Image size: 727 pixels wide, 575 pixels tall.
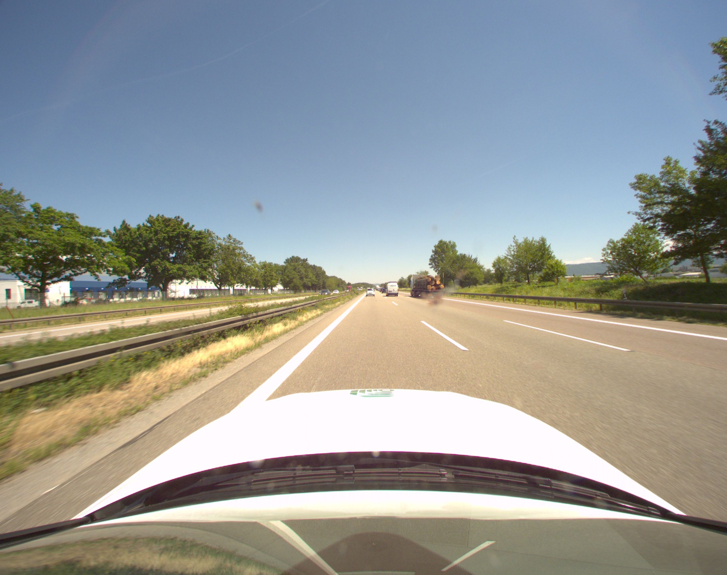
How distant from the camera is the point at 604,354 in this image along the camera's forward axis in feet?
19.8

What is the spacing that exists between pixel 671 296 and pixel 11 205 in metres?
57.6

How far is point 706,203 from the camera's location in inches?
567

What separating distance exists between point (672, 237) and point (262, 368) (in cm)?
2278

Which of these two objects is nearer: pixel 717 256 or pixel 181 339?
pixel 181 339

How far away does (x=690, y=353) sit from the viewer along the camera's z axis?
19.7ft

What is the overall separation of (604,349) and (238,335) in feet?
30.9

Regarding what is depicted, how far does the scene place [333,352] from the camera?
654cm

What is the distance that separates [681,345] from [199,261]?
65900 millimetres

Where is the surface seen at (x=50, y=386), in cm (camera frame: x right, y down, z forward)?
(-402, 126, 344)

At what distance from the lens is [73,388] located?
141 inches

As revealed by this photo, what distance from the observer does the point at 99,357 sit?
410 centimetres

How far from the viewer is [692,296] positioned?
14656 millimetres

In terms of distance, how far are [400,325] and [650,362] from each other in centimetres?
708

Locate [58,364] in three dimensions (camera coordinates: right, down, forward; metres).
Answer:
(-4.12, 1.02, 3.62)

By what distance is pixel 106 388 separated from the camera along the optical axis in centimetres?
394

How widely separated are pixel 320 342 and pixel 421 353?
3.02 m

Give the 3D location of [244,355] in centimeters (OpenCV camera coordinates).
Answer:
(-298, 164, 652)

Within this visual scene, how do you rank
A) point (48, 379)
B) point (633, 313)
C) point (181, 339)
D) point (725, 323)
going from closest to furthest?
point (48, 379)
point (181, 339)
point (725, 323)
point (633, 313)

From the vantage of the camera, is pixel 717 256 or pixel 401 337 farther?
pixel 717 256

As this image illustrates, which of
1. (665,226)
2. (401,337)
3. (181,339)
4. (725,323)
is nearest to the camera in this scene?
(181,339)

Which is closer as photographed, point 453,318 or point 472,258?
point 453,318

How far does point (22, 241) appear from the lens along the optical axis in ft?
91.3
